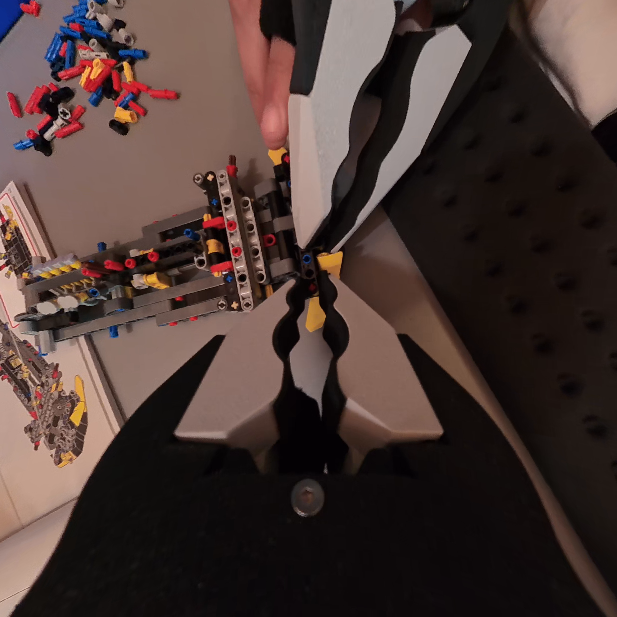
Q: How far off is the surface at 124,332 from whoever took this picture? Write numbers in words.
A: Two hundred three millimetres.
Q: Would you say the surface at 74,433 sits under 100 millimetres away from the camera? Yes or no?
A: No.
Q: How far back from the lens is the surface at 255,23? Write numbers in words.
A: One hundred eleven millimetres.
